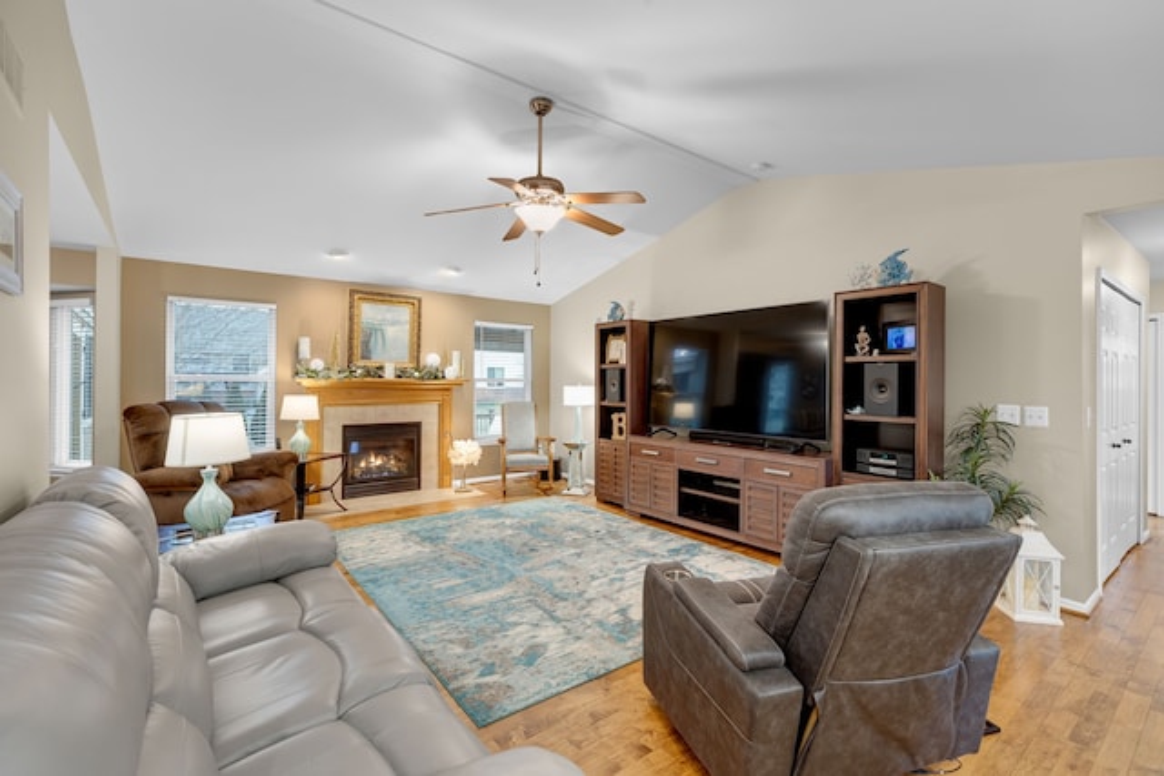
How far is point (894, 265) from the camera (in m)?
3.520
